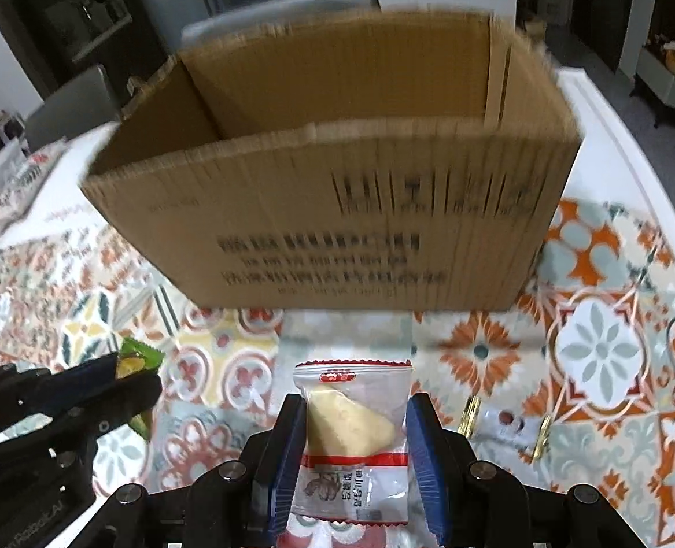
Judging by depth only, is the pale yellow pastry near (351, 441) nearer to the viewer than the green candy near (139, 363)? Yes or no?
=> yes
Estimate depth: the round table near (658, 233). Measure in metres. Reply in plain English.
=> Depth: 0.227 metres.
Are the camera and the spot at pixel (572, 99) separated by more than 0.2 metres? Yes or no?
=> yes
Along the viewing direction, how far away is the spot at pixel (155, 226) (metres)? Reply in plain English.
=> 0.171 metres.
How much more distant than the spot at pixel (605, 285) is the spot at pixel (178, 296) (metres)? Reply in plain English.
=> Looks like 0.073 metres.
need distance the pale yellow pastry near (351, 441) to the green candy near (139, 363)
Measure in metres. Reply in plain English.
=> About 0.101 metres apart.
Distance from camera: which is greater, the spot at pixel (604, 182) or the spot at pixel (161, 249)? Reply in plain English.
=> The farther one is the spot at pixel (604, 182).
